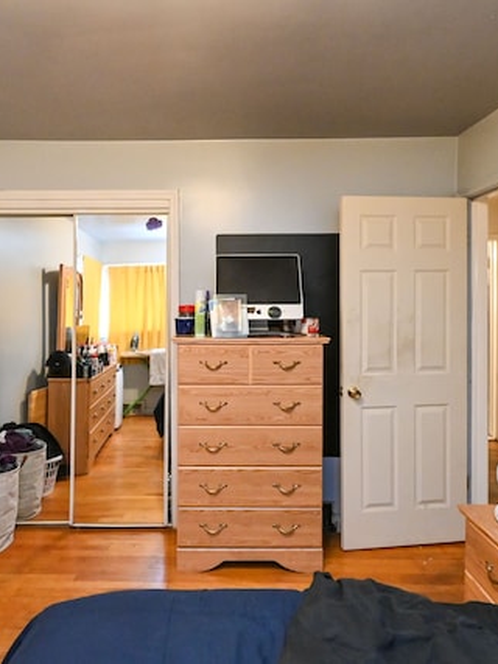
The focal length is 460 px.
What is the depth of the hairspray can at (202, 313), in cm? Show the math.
Edges: (201, 289), (201, 338)
Real span ≈ 27.0 cm
Span in the image = 338 − 289 = 49 px
Depth = focal length × real span / span in the image = 460 × 27.0 / 49 = 253.5 cm
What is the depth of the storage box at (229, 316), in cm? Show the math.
Edges: (229, 294), (229, 338)
Real span ≈ 24.1 cm
Span in the image = 338 − 294 = 44 px
Depth = focal length × real span / span in the image = 460 × 24.1 / 44 = 252.0 cm
